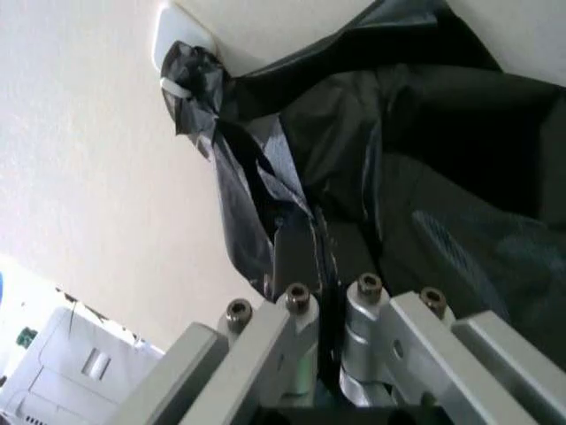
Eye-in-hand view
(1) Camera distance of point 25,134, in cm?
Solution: 37 cm
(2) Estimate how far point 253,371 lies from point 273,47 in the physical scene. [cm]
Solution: 20 cm
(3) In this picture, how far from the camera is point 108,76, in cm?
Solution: 28 cm
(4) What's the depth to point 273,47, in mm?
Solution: 224 mm
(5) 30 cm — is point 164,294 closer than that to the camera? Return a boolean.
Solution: False
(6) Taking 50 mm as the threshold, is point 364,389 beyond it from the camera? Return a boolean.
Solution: True
